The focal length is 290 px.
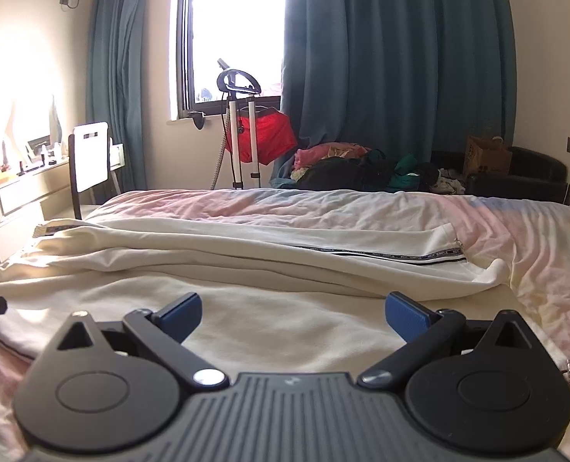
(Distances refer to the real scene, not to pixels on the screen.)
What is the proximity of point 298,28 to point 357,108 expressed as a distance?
60.7 cm

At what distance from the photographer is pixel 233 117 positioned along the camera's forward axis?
1.194m

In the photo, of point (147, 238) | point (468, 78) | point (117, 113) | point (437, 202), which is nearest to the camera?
point (147, 238)

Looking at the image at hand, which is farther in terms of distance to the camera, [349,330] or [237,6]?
[237,6]

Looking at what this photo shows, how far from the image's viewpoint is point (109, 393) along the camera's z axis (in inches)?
1.79

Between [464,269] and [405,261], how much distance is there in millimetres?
109

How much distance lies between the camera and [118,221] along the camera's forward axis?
0.580 m

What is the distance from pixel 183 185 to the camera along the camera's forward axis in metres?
1.916

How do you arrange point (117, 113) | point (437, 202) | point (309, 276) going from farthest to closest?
point (117, 113) > point (437, 202) > point (309, 276)

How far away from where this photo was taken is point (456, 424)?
3.7 centimetres

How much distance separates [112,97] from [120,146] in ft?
1.237

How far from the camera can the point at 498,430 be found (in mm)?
32

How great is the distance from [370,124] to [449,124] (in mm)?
518

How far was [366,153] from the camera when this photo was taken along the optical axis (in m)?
1.536

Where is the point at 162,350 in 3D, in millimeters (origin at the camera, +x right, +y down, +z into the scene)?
(-33, 32, 67)

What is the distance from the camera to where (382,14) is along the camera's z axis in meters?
1.274

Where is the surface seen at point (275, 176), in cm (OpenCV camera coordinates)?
(-5.6, -31.6, 165.3)

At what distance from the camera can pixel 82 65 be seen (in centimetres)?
149.4

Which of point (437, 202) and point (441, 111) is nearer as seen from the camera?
point (437, 202)

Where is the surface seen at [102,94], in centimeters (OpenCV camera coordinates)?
(-132.9, -97.6, 159.7)

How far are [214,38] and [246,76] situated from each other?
735 millimetres

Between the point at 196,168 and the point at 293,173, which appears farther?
the point at 196,168

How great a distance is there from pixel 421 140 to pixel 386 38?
66.4cm
